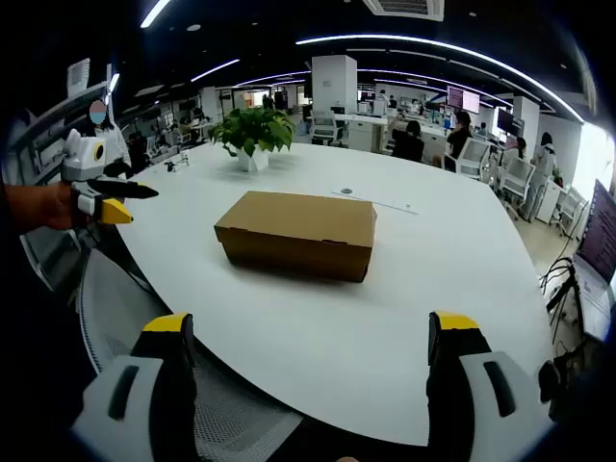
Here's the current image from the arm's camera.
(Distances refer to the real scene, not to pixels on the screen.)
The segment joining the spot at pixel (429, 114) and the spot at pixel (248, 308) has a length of 649.1 cm.
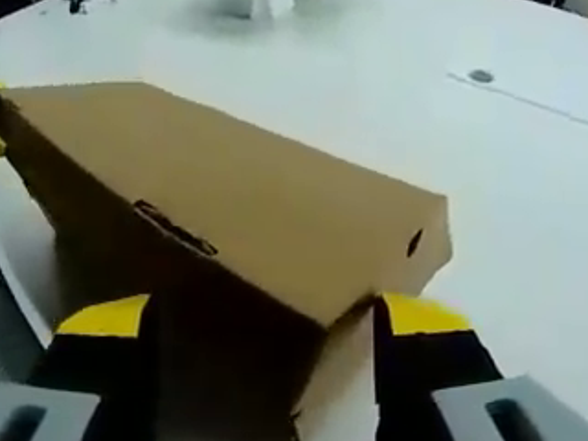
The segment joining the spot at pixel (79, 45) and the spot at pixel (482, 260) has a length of 86.3 cm.
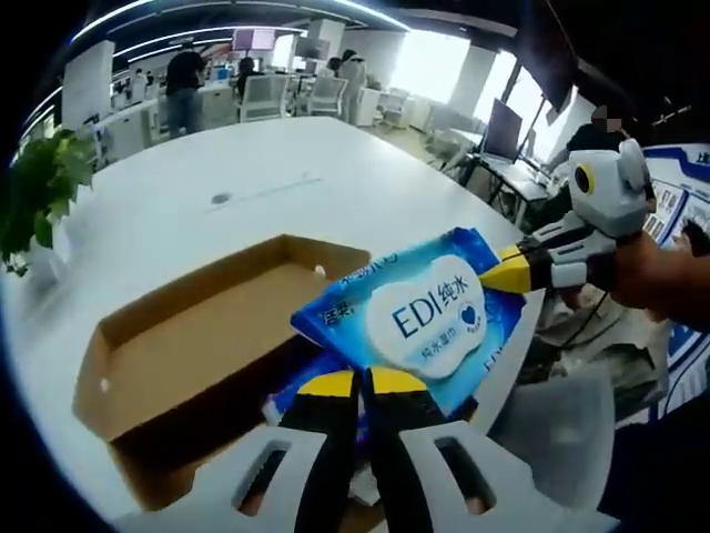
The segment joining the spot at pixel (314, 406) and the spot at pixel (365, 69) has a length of 375.8 cm.
